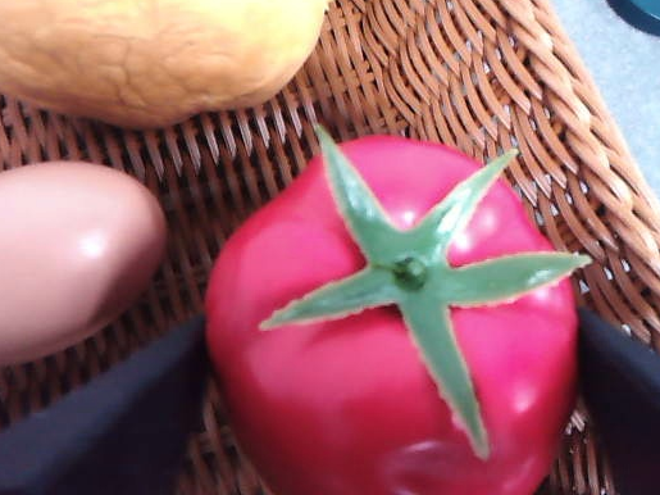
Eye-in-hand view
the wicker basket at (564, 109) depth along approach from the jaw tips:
32mm
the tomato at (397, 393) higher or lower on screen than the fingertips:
lower
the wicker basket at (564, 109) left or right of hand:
right
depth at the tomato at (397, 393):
90mm
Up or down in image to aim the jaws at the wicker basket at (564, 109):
up
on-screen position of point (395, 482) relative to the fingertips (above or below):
below
